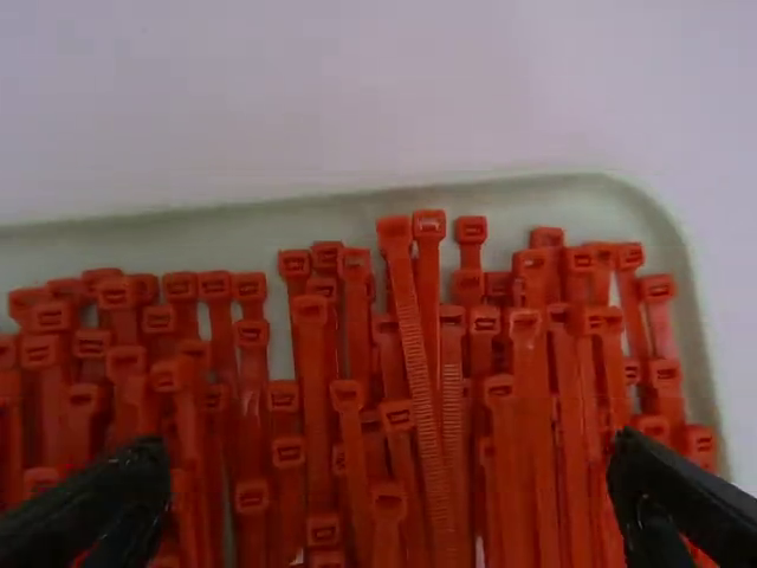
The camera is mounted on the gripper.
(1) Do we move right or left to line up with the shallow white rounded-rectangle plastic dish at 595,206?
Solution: right
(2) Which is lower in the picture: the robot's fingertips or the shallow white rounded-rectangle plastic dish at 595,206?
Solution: the robot's fingertips
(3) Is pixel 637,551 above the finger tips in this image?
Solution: no
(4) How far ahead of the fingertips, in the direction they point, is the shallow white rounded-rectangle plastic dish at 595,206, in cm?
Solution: 7.3
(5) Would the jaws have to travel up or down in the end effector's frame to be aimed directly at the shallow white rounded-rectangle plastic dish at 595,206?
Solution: up
